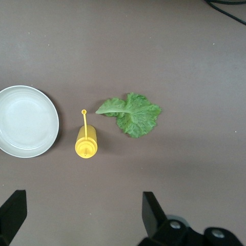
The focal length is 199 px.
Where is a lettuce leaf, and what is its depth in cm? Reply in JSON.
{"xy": [133, 113], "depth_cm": 53.0}
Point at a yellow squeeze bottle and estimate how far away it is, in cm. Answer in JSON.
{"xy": [85, 141], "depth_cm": 41.3}
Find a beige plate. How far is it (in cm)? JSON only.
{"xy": [22, 121], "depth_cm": 55.0}
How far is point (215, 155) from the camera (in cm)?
56.9
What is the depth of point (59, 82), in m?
0.536
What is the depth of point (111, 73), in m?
0.531
